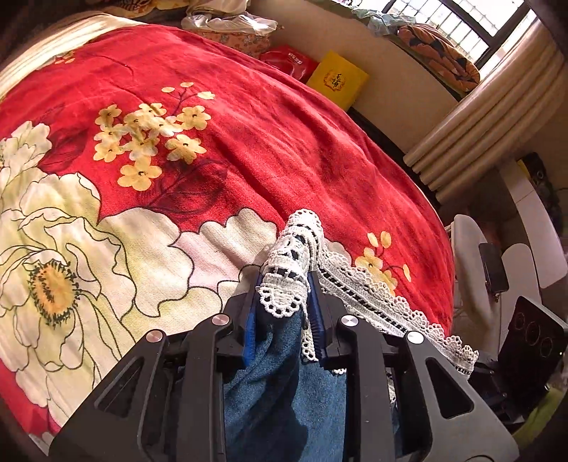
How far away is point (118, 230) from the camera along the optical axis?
9.9 centimetres

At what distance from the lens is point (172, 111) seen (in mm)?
142

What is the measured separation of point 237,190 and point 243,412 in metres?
0.128

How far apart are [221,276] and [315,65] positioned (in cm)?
144.0

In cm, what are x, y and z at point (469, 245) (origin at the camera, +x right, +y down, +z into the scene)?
(46.9, 4.7, 40.0)

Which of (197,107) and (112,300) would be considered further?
(197,107)

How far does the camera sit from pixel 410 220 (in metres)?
0.206

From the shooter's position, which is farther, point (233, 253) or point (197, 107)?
point (197, 107)

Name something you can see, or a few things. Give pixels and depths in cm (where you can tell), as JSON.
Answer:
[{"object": "red bag", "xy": [289, 63], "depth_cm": 105.0}, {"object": "yellow bag", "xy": [337, 82], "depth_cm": 99.1}, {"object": "white chair", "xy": [475, 246]}, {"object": "red flowered blanket", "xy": [248, 117], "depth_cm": 16.7}, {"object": "white lace hem", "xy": [358, 284]}]

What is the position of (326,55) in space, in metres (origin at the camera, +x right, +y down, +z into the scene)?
(0.248, -0.975, 0.947)

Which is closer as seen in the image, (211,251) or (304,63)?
(211,251)

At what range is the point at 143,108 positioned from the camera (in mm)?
133

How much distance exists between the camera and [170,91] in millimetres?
151

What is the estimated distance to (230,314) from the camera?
0.081 metres

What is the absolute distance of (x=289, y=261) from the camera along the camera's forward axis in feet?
0.332

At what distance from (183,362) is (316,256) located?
0.085 m

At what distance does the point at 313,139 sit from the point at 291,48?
138.3cm

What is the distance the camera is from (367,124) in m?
1.237
